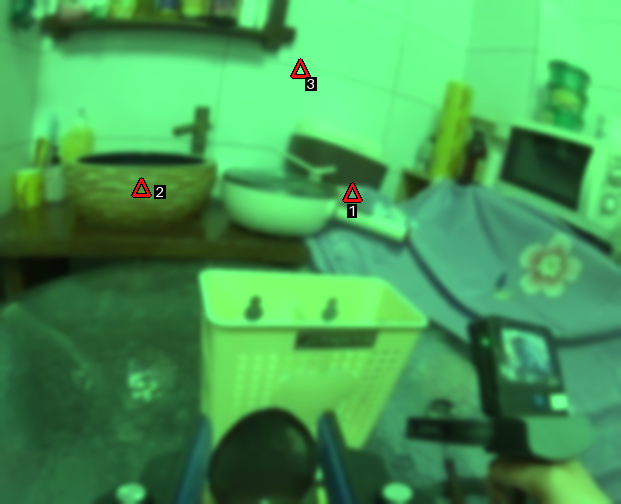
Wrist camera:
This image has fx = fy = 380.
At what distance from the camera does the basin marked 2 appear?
That's 72.8 cm.
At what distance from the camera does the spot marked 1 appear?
Somewhere near 101.4 cm.
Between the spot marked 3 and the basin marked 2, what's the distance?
Estimated: 71.9 cm.
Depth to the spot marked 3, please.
Around 116.2 cm.
